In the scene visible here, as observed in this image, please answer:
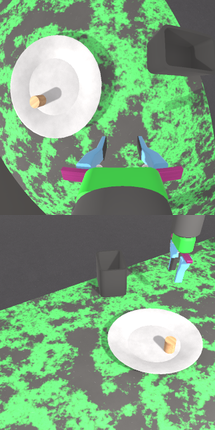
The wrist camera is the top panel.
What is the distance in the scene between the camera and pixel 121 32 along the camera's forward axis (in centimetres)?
21.1

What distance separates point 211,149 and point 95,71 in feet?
1.03

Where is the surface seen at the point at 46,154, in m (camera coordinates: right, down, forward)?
(-0.131, 0.097, 0.251)

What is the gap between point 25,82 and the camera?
0.22m

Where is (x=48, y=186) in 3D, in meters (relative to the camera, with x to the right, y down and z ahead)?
(-0.146, 0.188, 0.266)

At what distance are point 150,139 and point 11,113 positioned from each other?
0.29 metres

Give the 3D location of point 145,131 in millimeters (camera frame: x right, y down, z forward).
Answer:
(71, 44, 239)

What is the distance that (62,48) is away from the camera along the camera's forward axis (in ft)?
0.68

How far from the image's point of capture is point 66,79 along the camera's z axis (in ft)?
0.73

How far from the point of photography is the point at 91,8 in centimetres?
20.5

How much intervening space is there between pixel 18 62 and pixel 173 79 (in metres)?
0.29

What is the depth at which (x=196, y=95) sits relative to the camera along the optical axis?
0.23m

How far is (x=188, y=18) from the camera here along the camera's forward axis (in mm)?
986

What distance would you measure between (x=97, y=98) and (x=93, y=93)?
0.40 inches

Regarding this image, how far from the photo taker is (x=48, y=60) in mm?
218

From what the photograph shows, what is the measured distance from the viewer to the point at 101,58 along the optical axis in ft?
0.72

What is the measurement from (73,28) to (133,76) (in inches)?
5.58
